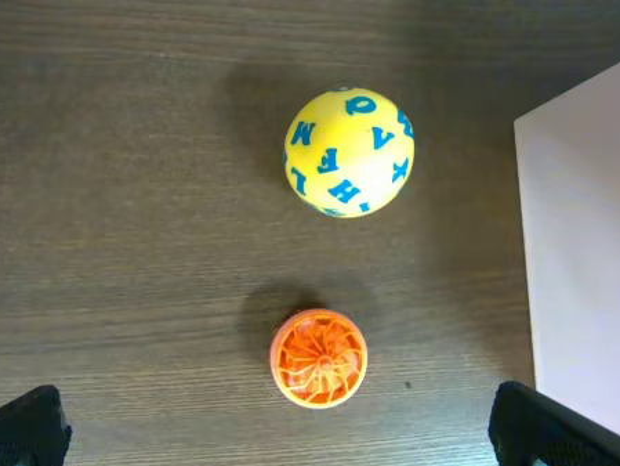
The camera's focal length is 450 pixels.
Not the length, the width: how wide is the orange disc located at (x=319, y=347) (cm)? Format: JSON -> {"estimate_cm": 5.0}
